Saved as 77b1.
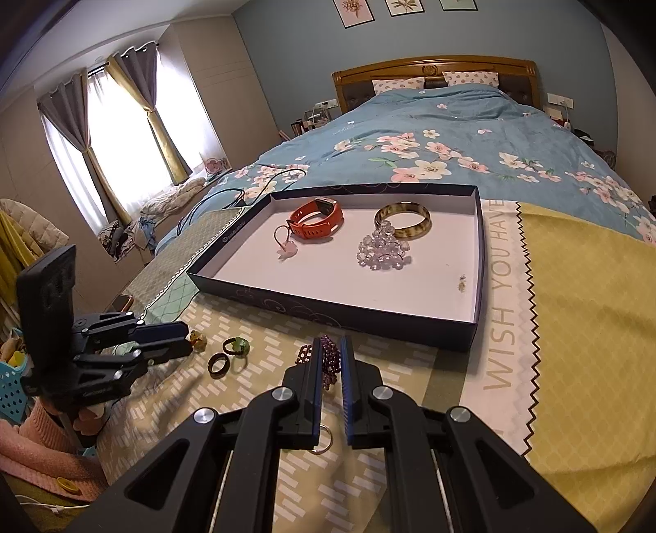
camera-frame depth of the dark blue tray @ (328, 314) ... 18.1 cm
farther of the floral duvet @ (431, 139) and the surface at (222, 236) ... The floral duvet @ (431, 139)
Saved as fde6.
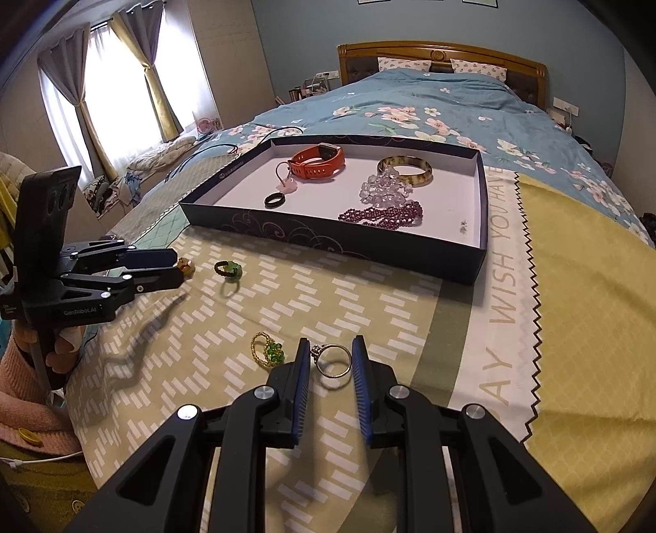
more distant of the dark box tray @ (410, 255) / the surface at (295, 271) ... The surface at (295, 271)
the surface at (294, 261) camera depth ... 19.0 cm
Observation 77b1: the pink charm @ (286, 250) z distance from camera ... 27.8 cm
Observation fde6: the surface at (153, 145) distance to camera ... 174.6 cm
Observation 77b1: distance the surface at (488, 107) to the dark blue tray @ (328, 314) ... 166.9 cm
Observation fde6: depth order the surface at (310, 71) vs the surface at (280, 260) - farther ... The surface at (310, 71)
